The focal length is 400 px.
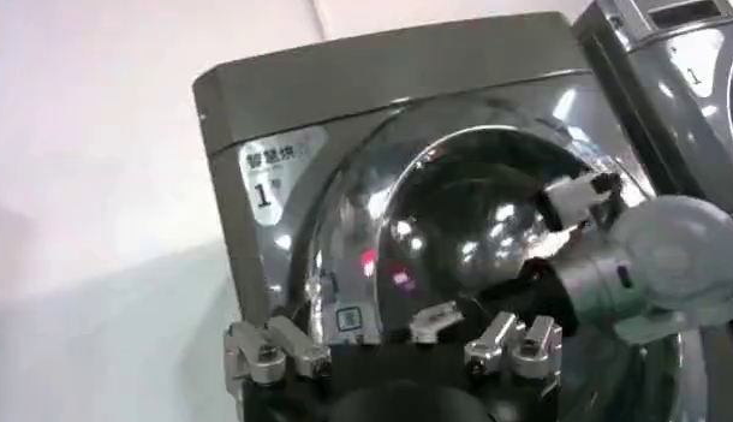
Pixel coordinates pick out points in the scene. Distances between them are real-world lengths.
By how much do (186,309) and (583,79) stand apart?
1146 millimetres

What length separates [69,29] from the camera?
4.552 feet

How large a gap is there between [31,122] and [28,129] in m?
0.027

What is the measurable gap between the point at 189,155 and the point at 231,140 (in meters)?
0.872

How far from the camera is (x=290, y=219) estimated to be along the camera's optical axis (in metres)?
0.513

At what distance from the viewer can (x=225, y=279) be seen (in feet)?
3.963

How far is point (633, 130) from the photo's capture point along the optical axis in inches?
28.39

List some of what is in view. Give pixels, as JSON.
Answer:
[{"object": "door", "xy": [468, 232]}]

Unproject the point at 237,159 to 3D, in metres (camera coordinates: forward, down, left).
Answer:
(0.535, -0.069, 0.173)

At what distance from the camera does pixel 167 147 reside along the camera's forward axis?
4.304ft

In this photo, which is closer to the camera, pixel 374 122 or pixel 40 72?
pixel 374 122

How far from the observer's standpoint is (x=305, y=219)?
1.686 ft

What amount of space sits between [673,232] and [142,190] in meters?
1.342

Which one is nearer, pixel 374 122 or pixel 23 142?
pixel 374 122

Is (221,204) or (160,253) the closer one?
(221,204)

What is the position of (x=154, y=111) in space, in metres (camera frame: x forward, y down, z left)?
(1.344, -0.336, 0.715)

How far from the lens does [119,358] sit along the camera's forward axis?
1.095 metres

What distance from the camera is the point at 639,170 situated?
633mm
